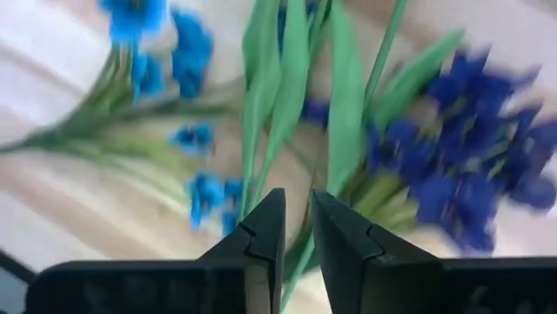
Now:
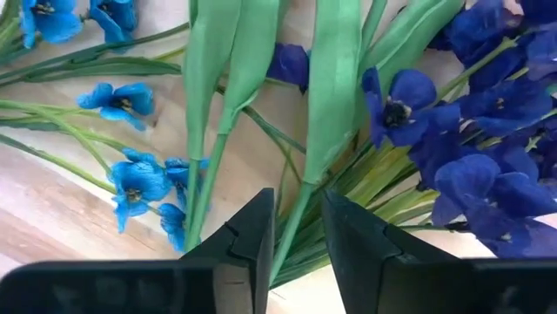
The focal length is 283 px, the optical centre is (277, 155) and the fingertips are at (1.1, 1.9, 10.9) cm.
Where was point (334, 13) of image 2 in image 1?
[345, 82]
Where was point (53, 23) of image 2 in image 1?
[148, 84]
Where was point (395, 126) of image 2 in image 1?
[391, 158]
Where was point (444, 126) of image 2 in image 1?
[425, 157]
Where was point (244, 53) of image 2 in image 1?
[283, 106]
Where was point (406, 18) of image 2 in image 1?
[398, 81]
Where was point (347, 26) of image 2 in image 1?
[354, 90]
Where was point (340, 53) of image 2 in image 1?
[349, 107]
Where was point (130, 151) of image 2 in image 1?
[200, 172]
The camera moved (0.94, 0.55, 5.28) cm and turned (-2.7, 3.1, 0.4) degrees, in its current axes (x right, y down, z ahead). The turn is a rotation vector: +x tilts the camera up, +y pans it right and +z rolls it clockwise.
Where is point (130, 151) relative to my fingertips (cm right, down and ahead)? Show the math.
Same point in image 1: (200, 172)
Lens distortion: small
Without the rotation = (200, 172) rotated by (2.7, -3.1, -0.4) degrees = (184, 159)
Disparity in x = 184 - 130 = 54 px
Pixels from centre = 184 - 277 = -93 px
Depth = (focal length · move right - pixels from centre · move ahead) / disparity = (283 · 0.94 - (-93) · 5.28) / 54 = (266.02 - (-491.04)) / 54 = 757.06 / 54 = 14.0 cm
Right of the camera = (x - centre x) · depth / focal length = (130 - 277) · 14.0 / 283 = -7.3 cm
Down from the camera = (y - centre y) · depth / focal length = (151 - 155) · 14.0 / 283 = -0.2 cm
Offset = (right, down, depth) - fingertips = (-7.3, -0.2, 14.0) - (1.1, 1.9, 10.9) = (-8.4, -2.1, 3.1) cm
Is that point where the fingertips would close? no
